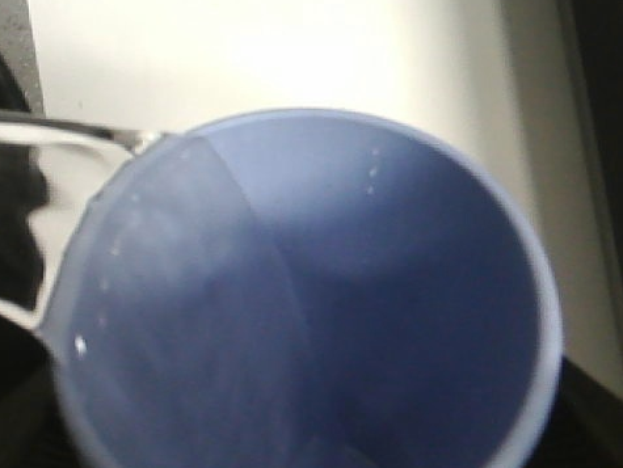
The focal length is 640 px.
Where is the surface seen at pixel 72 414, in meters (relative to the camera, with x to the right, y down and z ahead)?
(-0.031, 0.024, 0.086)

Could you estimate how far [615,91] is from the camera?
9.97 inches

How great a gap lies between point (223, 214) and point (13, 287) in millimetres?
111

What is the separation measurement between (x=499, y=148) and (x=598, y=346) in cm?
11.0

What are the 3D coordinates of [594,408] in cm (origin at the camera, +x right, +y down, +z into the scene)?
(3.7, 2.3, 8.6)

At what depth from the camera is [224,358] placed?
13.4 cm

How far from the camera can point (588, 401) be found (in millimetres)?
88

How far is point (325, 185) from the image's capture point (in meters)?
0.13

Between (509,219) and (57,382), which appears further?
(509,219)

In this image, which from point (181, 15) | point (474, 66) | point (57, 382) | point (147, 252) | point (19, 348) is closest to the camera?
point (57, 382)

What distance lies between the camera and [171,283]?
0.12 m

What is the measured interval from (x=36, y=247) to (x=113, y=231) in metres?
0.12

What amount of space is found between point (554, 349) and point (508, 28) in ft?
0.86

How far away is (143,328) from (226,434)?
40 millimetres

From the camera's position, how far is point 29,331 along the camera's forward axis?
19.3 cm

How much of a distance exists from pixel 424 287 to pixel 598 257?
0.22 metres

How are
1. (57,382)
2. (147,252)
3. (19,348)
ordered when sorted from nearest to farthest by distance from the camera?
(57,382)
(147,252)
(19,348)

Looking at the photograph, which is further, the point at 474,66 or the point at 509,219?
the point at 474,66

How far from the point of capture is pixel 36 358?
0.606 ft

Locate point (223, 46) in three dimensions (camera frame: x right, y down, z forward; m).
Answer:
(-0.051, -0.108, 0.365)

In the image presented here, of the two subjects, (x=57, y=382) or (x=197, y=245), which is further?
(x=197, y=245)

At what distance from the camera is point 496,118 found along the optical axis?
1.073 ft

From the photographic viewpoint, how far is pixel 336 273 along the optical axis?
0.14 metres
